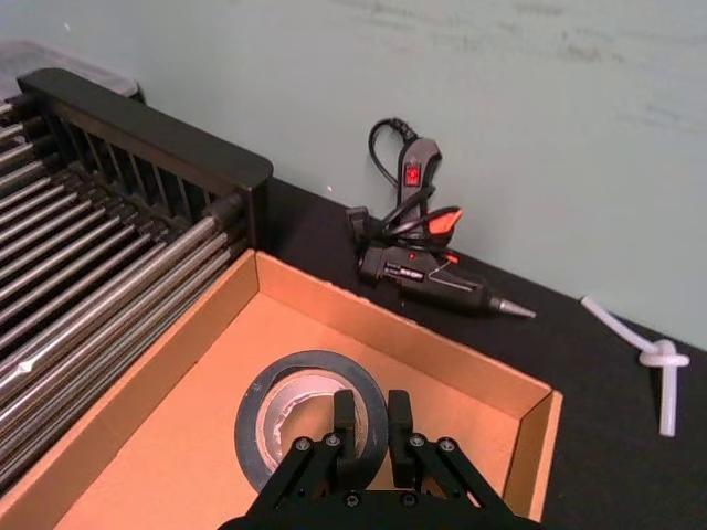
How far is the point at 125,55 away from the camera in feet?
1.28

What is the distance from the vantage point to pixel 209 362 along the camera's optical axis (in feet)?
0.88

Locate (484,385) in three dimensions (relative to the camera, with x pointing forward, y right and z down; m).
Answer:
(0.256, 0.076, 0.068)

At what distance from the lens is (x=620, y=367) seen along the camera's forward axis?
0.951 ft

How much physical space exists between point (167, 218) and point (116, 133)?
0.07 metres

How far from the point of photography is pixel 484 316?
1.018ft

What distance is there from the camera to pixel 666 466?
248 mm

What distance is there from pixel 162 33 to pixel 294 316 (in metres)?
0.26

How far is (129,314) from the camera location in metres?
0.21

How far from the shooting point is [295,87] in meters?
0.32

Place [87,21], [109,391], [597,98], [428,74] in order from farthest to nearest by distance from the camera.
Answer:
1. [87,21]
2. [428,74]
3. [597,98]
4. [109,391]

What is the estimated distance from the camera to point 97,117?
0.28 meters

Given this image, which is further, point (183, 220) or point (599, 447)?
point (183, 220)

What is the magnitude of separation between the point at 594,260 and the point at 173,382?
0.28 metres

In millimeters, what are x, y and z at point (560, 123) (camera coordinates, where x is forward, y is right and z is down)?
(249, 118, -86)

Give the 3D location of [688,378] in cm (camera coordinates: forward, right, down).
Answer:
(28.9, 22.3, 7.2)

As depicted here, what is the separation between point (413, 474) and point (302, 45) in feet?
0.90

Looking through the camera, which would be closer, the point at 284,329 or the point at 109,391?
the point at 109,391

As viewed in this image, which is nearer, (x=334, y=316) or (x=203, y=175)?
(x=203, y=175)

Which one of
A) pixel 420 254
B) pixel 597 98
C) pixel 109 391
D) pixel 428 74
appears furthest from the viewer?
pixel 420 254

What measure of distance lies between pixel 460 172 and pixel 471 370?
0.445 ft

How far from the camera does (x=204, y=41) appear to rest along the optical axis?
0.34 metres

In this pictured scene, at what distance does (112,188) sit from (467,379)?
0.30 metres
